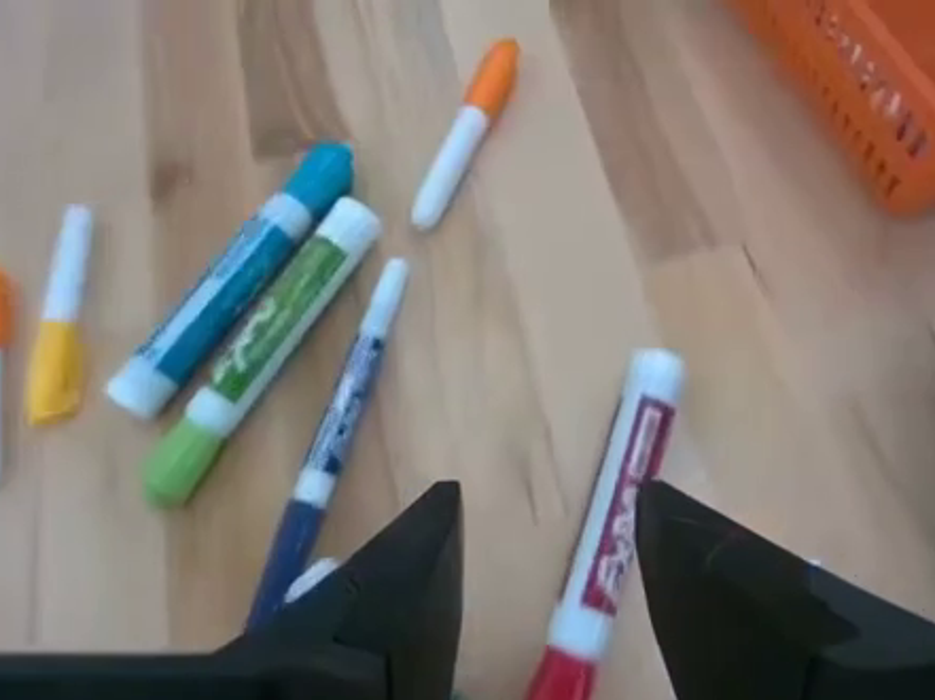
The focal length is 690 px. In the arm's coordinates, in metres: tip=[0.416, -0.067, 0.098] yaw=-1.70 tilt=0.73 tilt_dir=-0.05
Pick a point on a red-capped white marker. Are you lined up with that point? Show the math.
Red-capped white marker: pixel (603, 550)
Where the gripper would land, going straight down: (543, 571)
Gap right in the image ≈ 0.017 m
Gap up in the image ≈ 0.004 m
Image right, in the arm's axes = (cos(yaw), sin(yaw)) = (cos(-1.70), sin(-1.70)) = (-0.129, -0.992)
Image up, in the arm's axes = (-sin(yaw), cos(yaw)) = (0.992, -0.129)
Move = gap right × image right + gap up × image up = 0.017 × (-0.129, -0.992) + 0.004 × (0.992, -0.129) = (0.002, -0.017) m
Goal = tip + move = (0.416, -0.067) + (0.002, -0.017) = (0.418, -0.084) m
Length of the move = √(0.002² + (-0.017)²) = 0.017 m
Lined up (within 0.02 m)? 0.017 < 0.02, so yes
